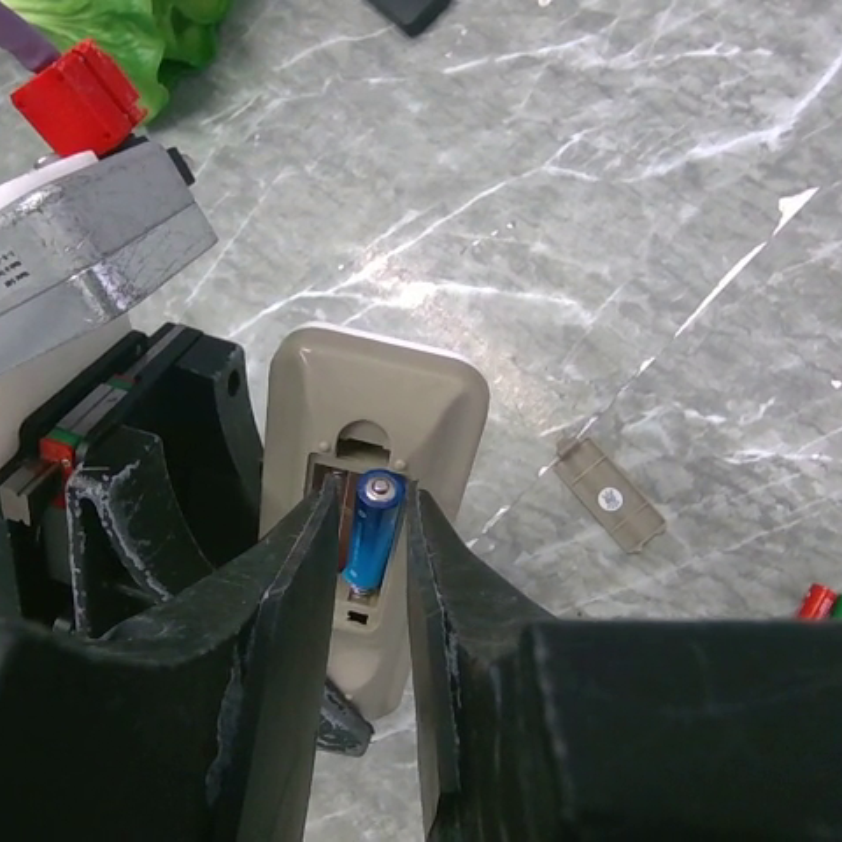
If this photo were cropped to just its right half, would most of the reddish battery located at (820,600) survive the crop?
Yes
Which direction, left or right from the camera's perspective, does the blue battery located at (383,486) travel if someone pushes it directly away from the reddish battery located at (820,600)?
Left
